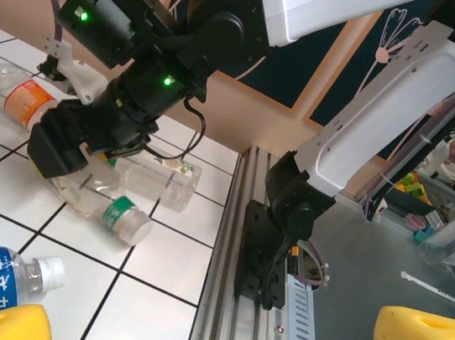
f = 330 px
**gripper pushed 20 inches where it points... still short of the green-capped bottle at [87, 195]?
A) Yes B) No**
B) No

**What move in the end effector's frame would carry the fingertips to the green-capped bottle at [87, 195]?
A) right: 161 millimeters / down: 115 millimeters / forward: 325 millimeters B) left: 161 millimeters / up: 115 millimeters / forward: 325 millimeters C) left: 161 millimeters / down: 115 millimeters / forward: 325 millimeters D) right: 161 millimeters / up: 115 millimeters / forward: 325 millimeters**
C) left: 161 millimeters / down: 115 millimeters / forward: 325 millimeters

